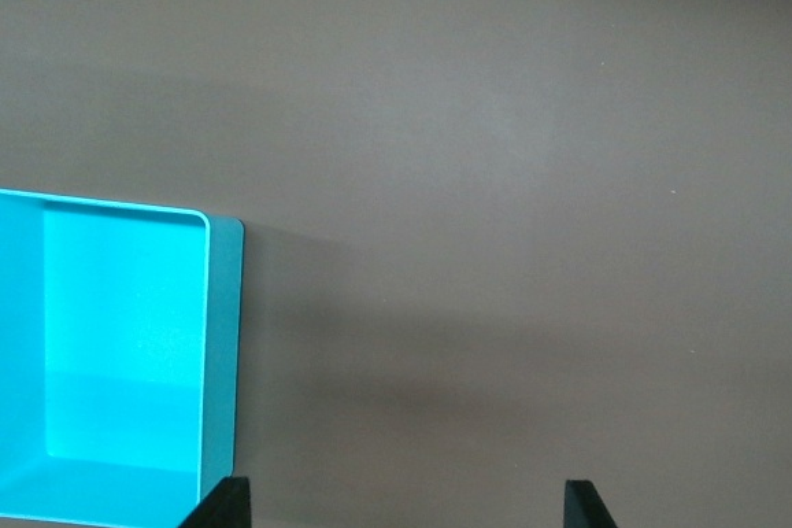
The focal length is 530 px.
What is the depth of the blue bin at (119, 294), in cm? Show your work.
Physical span ≈ 33.4 cm
Edge pixels: (107, 526), (122, 204)
Apparent span = sqrt((122 - 107)^2 + (526 - 204)^2) = 322 px
Depth = focal length * physical span / apparent span = 530 * 33.4 / 322 = 55.0 cm
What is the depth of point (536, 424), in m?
0.60
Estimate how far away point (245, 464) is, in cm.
61.6
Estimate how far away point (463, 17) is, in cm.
54.0
